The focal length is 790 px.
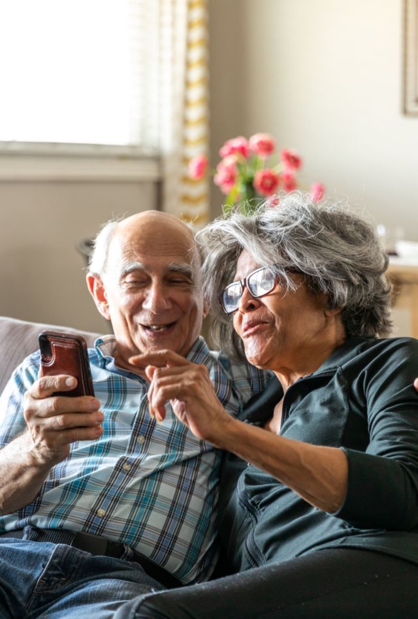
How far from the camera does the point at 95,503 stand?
1.50 metres

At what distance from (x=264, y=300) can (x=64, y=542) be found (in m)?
0.59

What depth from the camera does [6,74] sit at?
327cm

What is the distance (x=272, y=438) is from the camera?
1.08 metres

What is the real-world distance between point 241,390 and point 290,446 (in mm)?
615

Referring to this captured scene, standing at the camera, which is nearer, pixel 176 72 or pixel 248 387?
pixel 248 387

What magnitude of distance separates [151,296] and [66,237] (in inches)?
74.3

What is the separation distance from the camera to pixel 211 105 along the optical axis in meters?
4.38

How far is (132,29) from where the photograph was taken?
3.74m

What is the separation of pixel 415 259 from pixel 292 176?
67cm

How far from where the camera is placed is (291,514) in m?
1.33

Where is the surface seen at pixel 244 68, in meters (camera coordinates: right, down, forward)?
(0.19, -1.32, 4.30)

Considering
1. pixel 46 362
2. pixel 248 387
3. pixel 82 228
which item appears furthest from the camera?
pixel 82 228

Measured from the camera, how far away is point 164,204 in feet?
13.0

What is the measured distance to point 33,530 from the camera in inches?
59.1

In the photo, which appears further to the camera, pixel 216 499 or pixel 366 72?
pixel 366 72

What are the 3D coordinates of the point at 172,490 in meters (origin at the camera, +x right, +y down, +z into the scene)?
(-0.07, 0.35, 1.53)

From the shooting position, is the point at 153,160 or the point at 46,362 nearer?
the point at 46,362

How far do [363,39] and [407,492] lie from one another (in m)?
3.19

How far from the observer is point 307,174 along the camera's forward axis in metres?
4.13

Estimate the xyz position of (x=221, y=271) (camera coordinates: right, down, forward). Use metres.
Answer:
(0.03, -0.08, 1.67)

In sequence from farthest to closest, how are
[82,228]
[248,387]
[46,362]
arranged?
[82,228]
[248,387]
[46,362]

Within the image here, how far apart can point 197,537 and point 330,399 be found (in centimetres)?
40
